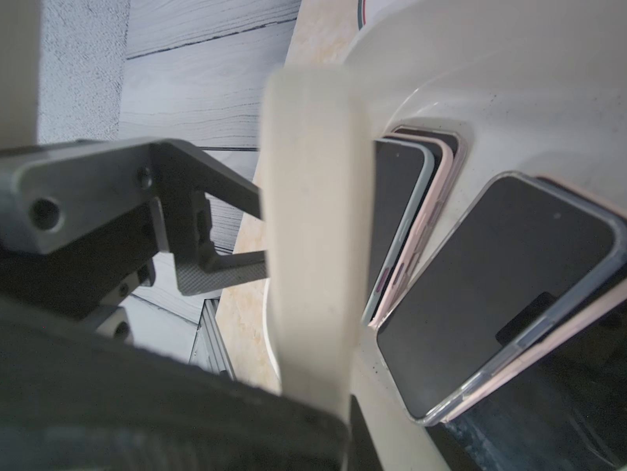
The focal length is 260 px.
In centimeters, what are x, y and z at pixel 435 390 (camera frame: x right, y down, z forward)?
(7.3, 8.6, 15.3)

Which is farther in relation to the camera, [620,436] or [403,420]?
[403,420]

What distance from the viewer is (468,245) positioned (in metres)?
0.146

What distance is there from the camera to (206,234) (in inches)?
4.68

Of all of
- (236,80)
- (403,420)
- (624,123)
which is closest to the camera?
(624,123)

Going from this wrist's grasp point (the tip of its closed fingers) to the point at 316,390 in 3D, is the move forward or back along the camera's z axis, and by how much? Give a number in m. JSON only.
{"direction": "back", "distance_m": 0.037}

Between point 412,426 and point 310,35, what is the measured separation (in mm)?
484

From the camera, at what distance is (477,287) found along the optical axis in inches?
5.59

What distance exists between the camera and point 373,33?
186 mm

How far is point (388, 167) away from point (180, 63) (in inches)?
24.81

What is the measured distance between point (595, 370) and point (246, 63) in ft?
2.125

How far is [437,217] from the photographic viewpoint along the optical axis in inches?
7.93

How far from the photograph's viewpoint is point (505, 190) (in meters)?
0.136

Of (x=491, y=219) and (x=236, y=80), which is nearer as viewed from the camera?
(x=491, y=219)

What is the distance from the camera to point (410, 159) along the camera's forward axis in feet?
0.638

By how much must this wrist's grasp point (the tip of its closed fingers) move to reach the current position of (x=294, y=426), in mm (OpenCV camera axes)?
(-6, -21, -44)

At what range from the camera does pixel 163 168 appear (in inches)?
4.01

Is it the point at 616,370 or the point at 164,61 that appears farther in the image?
the point at 164,61

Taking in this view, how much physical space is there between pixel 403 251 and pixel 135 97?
2.604 feet

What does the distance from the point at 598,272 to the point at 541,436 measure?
90 mm

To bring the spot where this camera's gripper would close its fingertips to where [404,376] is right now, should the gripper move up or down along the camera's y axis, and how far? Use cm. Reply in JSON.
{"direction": "down", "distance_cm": 3.3}

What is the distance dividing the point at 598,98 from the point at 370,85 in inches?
5.56

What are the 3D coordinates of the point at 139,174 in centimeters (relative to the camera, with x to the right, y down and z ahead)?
(-6.1, -2.0, 9.5)

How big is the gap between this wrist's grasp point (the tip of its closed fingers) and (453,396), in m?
0.097

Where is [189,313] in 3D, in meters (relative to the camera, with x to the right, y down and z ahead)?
(-0.293, 0.174, 0.626)

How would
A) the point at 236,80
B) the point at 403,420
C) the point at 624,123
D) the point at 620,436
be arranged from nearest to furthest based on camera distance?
the point at 620,436 < the point at 624,123 < the point at 403,420 < the point at 236,80

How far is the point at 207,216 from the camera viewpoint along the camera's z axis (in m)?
0.118
